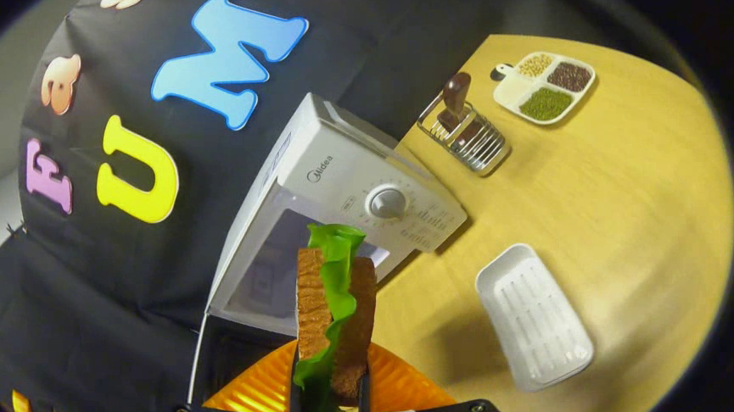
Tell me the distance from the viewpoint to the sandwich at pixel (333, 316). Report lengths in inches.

Approximately 3.9 inches

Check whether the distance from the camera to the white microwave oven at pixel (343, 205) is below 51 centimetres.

Yes

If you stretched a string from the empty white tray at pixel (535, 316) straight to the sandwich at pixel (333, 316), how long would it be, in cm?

Approximately 23.3 centimetres

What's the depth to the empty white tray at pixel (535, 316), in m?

Approximately 0.216 metres

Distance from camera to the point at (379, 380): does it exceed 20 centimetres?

No

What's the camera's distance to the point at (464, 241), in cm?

Approximately 35.7 centimetres

